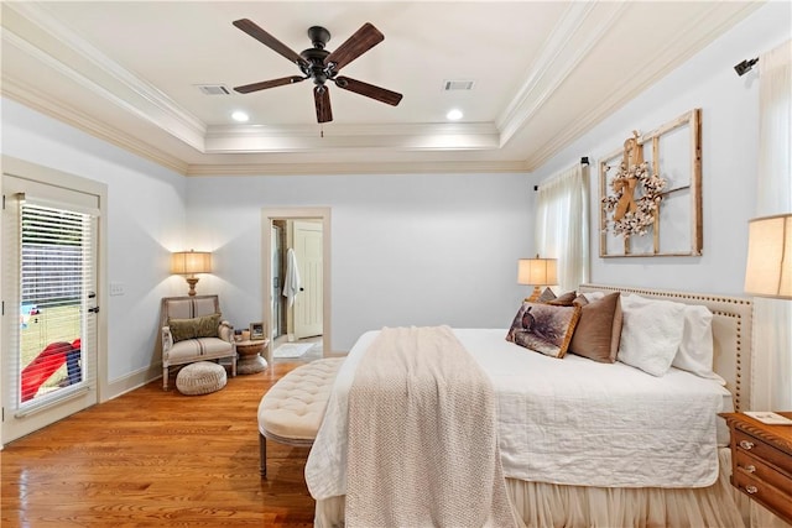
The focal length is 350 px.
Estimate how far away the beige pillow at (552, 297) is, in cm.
262.1
